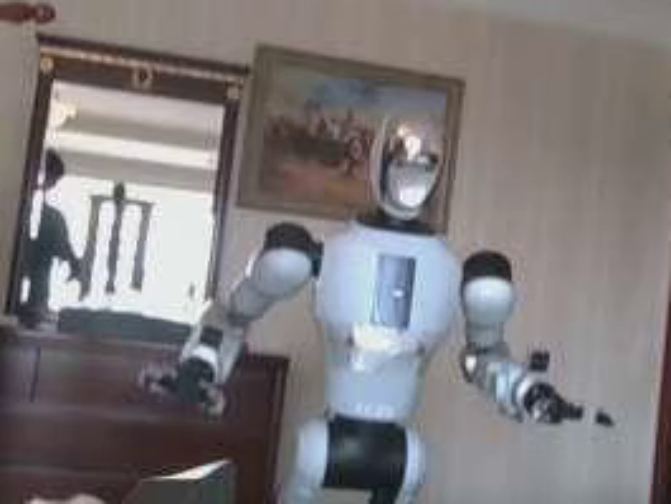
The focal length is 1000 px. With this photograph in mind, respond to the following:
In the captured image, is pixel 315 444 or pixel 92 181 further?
pixel 92 181

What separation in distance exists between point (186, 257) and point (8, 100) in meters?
0.817

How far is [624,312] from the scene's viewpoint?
3.956 meters

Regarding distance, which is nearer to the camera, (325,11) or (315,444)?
(315,444)

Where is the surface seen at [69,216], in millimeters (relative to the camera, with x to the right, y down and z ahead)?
(-922, -124, 3574)

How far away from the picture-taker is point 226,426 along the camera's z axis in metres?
3.210

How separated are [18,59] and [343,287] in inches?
83.58

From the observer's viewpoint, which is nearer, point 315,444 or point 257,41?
point 315,444

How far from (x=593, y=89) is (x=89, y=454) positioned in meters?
2.377

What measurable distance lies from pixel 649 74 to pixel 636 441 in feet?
4.935

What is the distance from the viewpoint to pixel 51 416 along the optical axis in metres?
3.112

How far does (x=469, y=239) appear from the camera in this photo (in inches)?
153.43

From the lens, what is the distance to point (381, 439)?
2.007m

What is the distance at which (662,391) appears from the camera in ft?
12.901

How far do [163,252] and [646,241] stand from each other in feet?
6.292

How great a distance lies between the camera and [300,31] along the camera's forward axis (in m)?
3.808

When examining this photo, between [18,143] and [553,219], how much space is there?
79.40 inches

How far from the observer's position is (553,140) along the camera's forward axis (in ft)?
12.974

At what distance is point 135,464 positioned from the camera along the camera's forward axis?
3152mm

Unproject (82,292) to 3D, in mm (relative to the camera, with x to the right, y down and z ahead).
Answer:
(-875, 142, 3560)

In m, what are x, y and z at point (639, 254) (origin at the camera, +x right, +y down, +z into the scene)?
(1.240, 0.010, 3.984)
